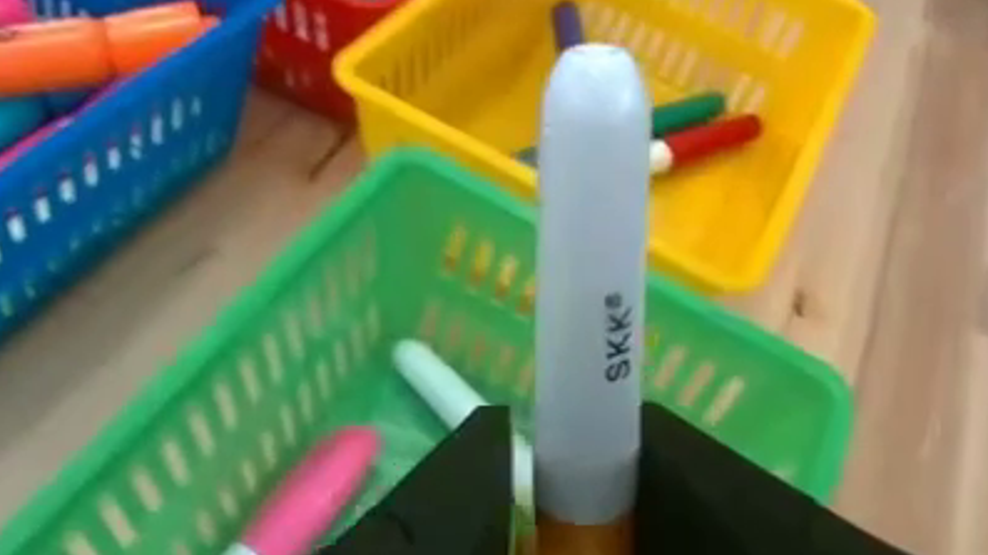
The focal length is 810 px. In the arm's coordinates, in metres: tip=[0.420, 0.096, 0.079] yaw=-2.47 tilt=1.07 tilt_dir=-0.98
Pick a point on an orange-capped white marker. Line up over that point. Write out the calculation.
Orange-capped white marker: pixel (588, 349)
Where the gripper would land: (574, 444)
Gap right in the picture ≈ -0.005 m
Gap up in the picture ≈ -0.005 m (measured parallel to the ground, though from here the point appears above the landing spot)
Picture right, in the arm's axes = (cos(yaw), sin(yaw)) = (cos(-2.47), sin(-2.47)) = (-0.783, -0.622)
Picture up, in the arm's axes = (-sin(yaw), cos(yaw)) = (0.622, -0.783)
Move = gap right × picture right + gap up × picture up = -0.005 × (-0.783, -0.622) + (-0.005) × (0.622, -0.783) = (0.001, 0.007) m
New position = tip + move = (0.420, 0.096) + (0.001, 0.007) = (0.421, 0.103) m
Distance to move = √(0.001² + 0.007²) = 0.007 m
Lined up to begin with (within 0.02 m)? 0.007 < 0.02, so yes
